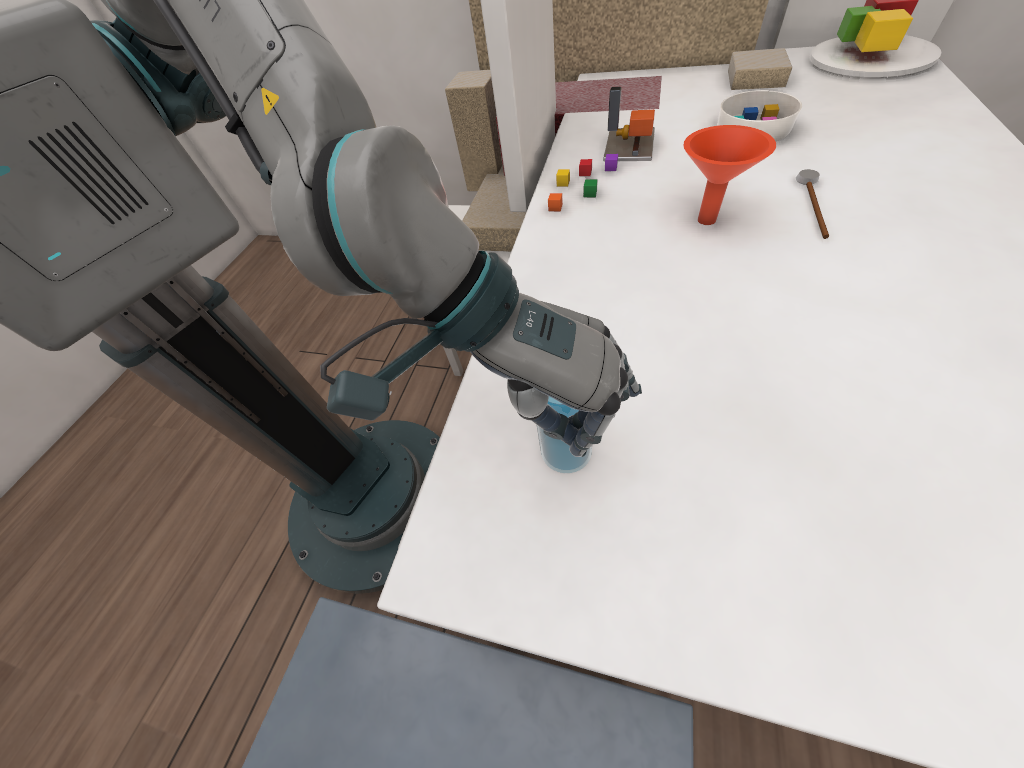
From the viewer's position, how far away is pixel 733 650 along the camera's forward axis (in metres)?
0.343

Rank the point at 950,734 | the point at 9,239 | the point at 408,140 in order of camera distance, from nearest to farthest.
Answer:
the point at 408,140 → the point at 950,734 → the point at 9,239

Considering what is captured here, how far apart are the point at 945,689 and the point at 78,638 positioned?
1.859 metres

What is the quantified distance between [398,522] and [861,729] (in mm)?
1021

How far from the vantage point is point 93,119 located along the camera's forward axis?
0.401 metres

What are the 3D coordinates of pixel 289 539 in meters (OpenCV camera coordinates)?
(-0.664, 0.464, 1.199)

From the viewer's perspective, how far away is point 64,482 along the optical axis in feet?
4.882

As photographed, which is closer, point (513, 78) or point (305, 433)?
point (513, 78)

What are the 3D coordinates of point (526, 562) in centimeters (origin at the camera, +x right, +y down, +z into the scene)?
(1.5, 18.1, 40.6)

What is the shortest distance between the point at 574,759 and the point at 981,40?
1.960 m

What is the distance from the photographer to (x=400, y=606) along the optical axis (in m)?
0.397

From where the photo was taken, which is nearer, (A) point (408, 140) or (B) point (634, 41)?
(A) point (408, 140)

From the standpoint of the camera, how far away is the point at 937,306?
1.727 ft

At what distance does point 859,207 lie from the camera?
66.3 cm

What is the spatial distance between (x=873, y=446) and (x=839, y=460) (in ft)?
0.139

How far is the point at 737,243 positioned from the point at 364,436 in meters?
1.210

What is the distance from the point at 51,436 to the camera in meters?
1.599

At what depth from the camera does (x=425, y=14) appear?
134.2cm

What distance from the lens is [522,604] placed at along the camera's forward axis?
38.4 centimetres

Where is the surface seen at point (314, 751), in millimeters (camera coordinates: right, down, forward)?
(-289, 537, 587)

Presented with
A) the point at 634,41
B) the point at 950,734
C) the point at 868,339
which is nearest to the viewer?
the point at 950,734

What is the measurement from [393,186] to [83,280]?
48.2 cm

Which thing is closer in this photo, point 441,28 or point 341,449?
point 341,449
